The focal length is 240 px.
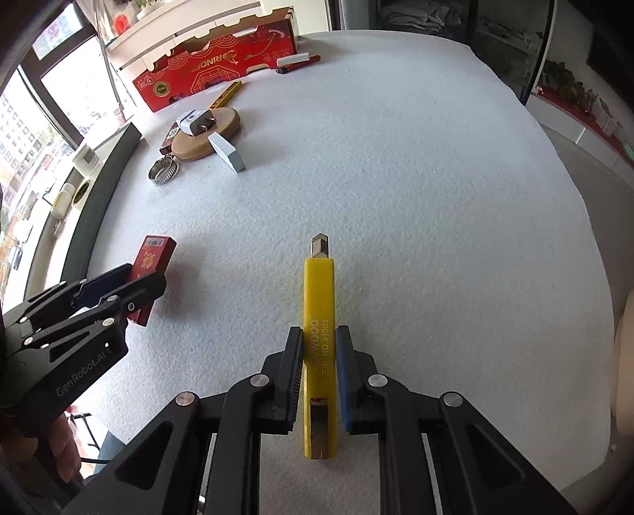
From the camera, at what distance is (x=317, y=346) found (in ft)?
0.365

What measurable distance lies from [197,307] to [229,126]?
18.1cm

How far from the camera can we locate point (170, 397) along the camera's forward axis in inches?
5.16

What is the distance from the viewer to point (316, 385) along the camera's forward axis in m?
0.106

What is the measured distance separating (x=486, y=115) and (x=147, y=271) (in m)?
0.380

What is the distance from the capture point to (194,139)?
0.670 feet

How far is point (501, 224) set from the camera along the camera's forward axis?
148 mm

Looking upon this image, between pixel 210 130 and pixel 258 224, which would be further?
pixel 210 130

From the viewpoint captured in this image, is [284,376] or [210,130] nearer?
[284,376]

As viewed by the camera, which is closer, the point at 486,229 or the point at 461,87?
the point at 486,229

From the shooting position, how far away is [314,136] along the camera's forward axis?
201mm

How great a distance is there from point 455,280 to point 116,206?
355 mm

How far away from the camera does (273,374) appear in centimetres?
8.4

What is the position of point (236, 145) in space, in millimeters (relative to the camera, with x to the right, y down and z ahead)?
(-84, -125, 211)

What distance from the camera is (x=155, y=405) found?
0.423 feet

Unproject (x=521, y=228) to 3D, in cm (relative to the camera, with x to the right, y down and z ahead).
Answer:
(16.1, -3.4, 14.5)

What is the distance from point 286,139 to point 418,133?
0.124 metres
